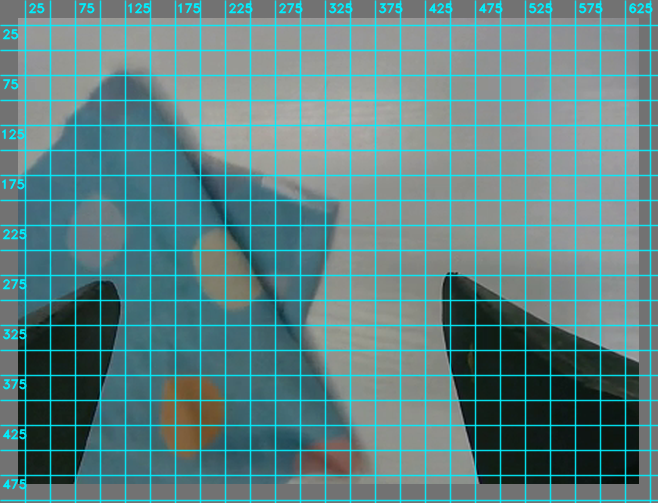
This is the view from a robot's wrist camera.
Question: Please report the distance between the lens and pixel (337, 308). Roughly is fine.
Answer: 299 millimetres

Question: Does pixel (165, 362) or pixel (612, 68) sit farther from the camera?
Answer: pixel (165, 362)

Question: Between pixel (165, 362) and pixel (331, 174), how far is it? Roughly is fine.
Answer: 151 millimetres

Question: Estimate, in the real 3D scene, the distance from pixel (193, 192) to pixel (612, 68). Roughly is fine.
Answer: 219 millimetres

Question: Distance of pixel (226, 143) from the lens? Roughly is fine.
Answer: 313 millimetres

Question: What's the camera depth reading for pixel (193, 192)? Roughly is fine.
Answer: 317 millimetres

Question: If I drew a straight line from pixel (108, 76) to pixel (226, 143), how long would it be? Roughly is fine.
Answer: 96 millimetres

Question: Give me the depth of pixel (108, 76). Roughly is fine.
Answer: 336 millimetres

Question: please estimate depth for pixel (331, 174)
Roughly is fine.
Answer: 293 millimetres

